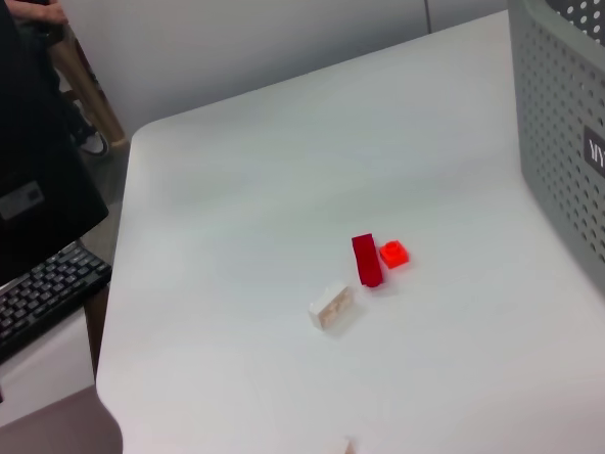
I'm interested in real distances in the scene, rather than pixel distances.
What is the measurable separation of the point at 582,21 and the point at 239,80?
1.410 feet

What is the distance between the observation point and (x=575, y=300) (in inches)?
14.51

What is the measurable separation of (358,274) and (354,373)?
0.279 ft

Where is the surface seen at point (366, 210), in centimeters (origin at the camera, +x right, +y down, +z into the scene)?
(5.1, -1.3, 49.0)

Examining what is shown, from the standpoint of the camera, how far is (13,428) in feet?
2.340

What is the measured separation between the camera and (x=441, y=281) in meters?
0.410

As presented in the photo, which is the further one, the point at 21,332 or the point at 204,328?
the point at 21,332

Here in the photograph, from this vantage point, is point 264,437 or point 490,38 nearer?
point 264,437

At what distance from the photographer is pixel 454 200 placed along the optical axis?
1.540 ft

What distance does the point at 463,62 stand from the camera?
0.629 m

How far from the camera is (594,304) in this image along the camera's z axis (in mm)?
363

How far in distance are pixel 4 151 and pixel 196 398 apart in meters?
0.432

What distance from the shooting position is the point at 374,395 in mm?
357

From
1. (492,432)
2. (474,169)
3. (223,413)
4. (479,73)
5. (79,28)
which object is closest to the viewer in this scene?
(492,432)

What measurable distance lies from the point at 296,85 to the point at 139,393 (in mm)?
406

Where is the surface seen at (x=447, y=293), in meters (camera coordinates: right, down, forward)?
(0.094, 0.043, 0.400)

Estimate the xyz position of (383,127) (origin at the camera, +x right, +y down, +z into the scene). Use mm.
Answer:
(76, -93, 578)

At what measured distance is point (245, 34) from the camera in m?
0.729

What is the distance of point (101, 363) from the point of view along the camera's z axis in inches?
17.50

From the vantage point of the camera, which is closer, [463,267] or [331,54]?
[463,267]

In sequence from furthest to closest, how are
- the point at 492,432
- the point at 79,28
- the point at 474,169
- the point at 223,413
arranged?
the point at 79,28 → the point at 474,169 → the point at 223,413 → the point at 492,432

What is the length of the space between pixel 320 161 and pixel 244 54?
0.247m

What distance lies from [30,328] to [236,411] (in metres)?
0.531
